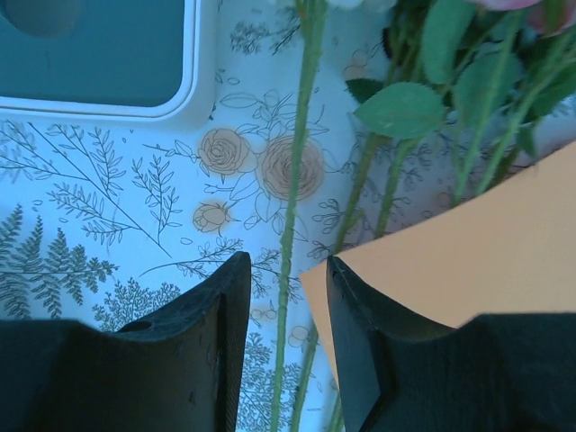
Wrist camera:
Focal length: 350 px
How far laterally do the gripper fingers have to travel to be aligned with the paper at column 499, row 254, in centimeters? Round it.
13 centimeters right to line up with the paper.
Please estimate the fingertips' distance from the green stem at column 315, row 17. (in centimeters) Round it.
Close to 14 centimeters.
How far forward of the tool tip is the paper, along the tool axis, in centimeters? Round it.
Approximately 4 centimeters.
